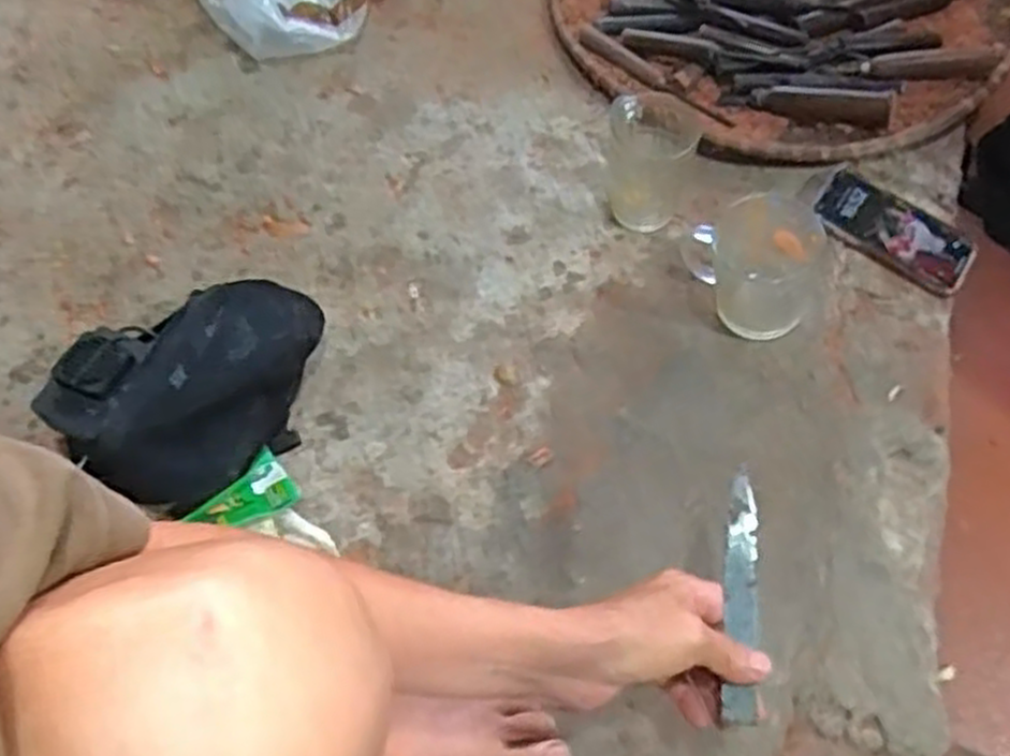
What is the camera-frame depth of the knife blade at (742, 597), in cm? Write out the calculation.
Opposite edges: (743, 472), (738, 725)
Actual size parallel to the image plane: about 15.2 cm
Size in the image = sqrt((743 - 738)^2 + (725 - 472)^2) = 253 px
Focal length: about 850 px
Depth = focal length * actual size / size in the image = 850 * 15.2 / 253 = 51.1 cm
